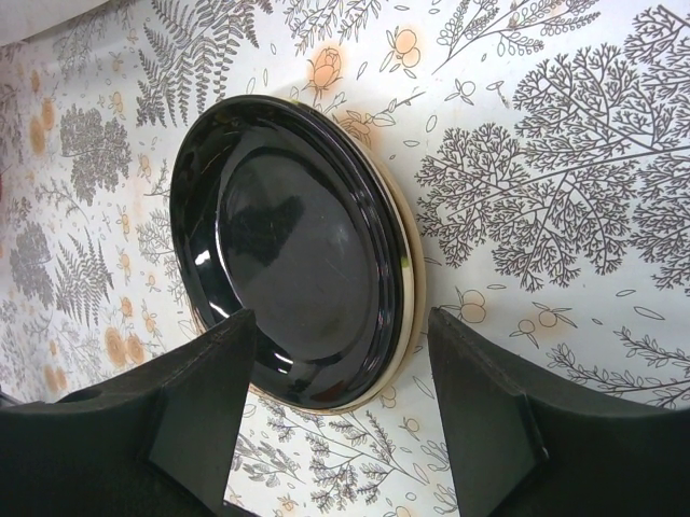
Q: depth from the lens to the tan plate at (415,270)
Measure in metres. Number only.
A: 0.166
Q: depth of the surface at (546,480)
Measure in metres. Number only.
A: 0.063
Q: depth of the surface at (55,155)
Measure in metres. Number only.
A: 0.418
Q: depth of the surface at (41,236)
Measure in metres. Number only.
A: 0.476
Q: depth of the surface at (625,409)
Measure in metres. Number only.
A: 0.063
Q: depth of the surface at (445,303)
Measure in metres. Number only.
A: 0.190
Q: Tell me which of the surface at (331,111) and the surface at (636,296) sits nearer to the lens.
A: surface at (636,296)
